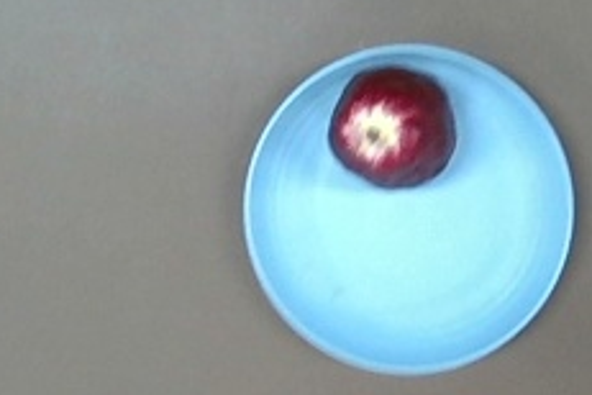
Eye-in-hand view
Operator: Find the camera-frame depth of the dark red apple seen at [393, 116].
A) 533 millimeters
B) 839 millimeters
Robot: A
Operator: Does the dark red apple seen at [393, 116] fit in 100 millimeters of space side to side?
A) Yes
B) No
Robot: A
